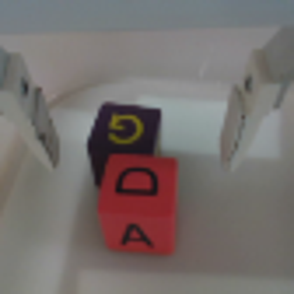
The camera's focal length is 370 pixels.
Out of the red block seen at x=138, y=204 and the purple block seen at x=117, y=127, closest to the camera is the red block.
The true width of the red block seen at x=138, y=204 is 3 centimetres.
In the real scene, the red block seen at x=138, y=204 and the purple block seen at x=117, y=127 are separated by 5 centimetres, point to point.
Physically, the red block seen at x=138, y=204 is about 5 centimetres in length.
